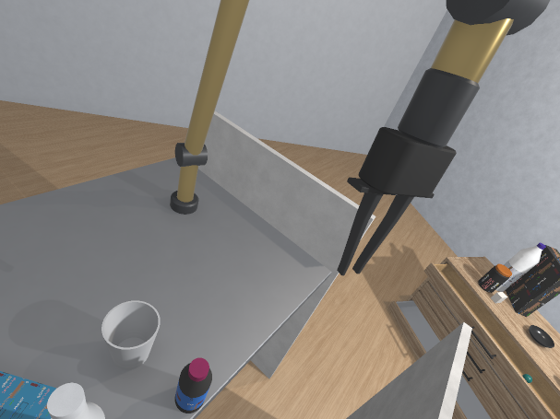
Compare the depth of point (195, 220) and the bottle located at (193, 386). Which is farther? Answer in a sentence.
When point (195, 220) and the bottle located at (193, 386) are compared by camera distance, the farther is point (195, 220).
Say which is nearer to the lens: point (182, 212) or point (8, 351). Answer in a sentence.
Between point (182, 212) and point (8, 351), the one more in the foreground is point (8, 351).
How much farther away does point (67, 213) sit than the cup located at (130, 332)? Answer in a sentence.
From the camera, point (67, 213) is more distant than the cup located at (130, 332) by 18.9 cm.
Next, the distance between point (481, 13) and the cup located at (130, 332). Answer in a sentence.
distance from point (481, 13) to the cup located at (130, 332) is roughly 66.0 cm
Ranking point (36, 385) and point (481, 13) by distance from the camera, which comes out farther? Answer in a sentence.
Of the two, point (36, 385) and point (481, 13), the farther is point (36, 385).
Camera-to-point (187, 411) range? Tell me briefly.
The depth of point (187, 411) is 50.4 cm.
